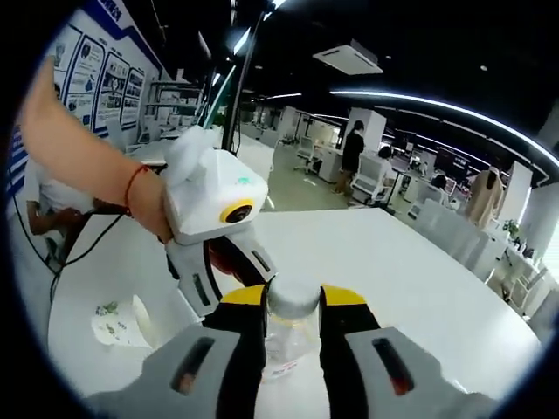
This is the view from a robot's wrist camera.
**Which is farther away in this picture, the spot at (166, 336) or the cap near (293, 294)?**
the spot at (166, 336)

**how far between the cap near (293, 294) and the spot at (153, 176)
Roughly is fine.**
17 centimeters

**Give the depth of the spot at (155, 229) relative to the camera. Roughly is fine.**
13 centimeters

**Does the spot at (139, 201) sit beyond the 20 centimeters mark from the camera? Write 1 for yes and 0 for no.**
0

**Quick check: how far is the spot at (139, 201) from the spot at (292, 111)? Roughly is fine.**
547 centimeters

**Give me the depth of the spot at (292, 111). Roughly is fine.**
489 centimeters

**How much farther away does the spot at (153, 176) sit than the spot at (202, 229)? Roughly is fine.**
3 centimeters

